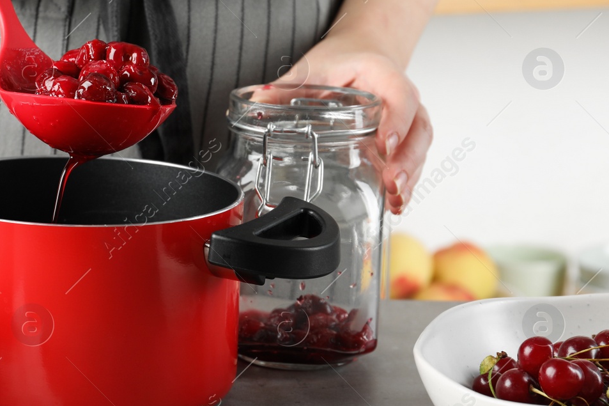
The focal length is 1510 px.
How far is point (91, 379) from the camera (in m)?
0.837
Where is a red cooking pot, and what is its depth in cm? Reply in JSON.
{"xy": [82, 284], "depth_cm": 82.4}
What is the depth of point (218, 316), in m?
0.876
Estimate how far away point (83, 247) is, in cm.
82.0
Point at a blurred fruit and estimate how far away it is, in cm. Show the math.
Pixel: (408, 266)
Edge pixels: (405, 234), (409, 297)
Apparent size = sqrt((409 - 405)^2 + (297 - 234)^2) = 63 px
Actual size: about 7.6 cm
Distance from the camera = focal length * actual size / apparent size = 1510 * 7.6 / 63 = 182.2 cm
